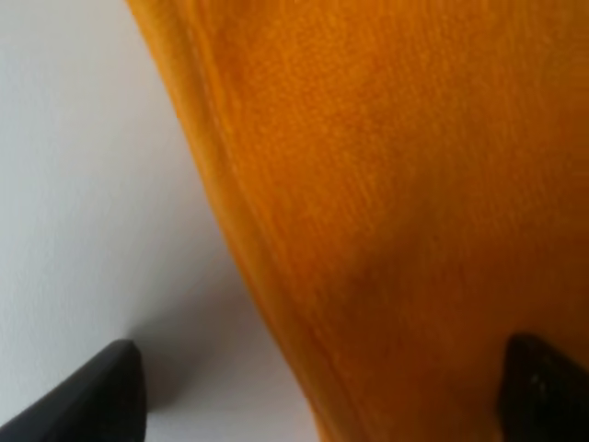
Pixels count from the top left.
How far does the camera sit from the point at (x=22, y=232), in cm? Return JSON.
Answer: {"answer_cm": 9.3}
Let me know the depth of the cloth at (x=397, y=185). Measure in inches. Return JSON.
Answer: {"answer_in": 4.0}
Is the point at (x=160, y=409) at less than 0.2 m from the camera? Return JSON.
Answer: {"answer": true}
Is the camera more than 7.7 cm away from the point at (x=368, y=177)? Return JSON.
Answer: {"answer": true}
